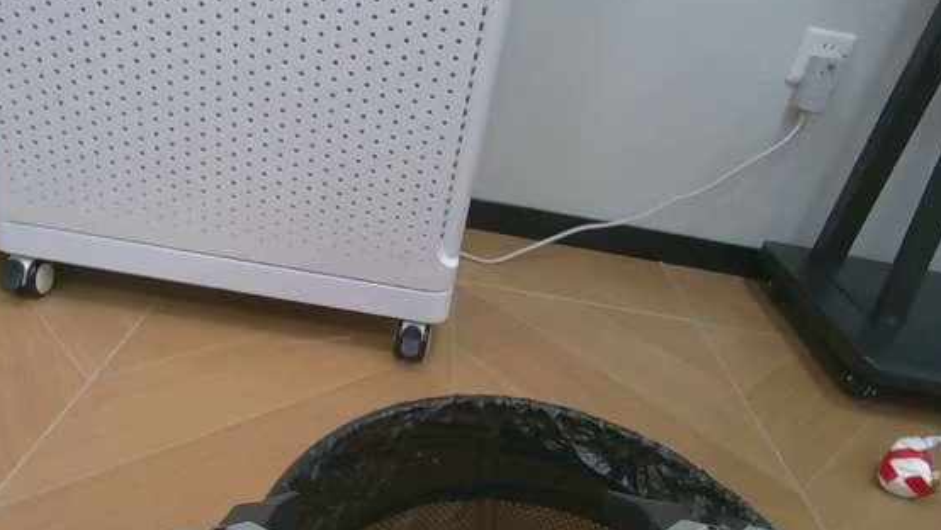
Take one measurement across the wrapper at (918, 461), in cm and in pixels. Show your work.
True size ≈ 7.2 cm
Opposite edges: (918, 435), (918, 498)
Size in the image = 498 - 435 = 63 px
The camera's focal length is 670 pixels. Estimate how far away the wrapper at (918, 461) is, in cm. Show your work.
Depth = focal length × true size / size in the image = 670 × 7.2 / 63 = 76.6 cm
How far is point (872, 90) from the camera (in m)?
1.088
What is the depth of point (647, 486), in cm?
32.4
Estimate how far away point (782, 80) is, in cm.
108.7
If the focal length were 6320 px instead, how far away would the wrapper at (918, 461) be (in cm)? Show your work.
Depth = focal length × true size / size in the image = 6320 × 7.2 / 63 = 722.3 cm
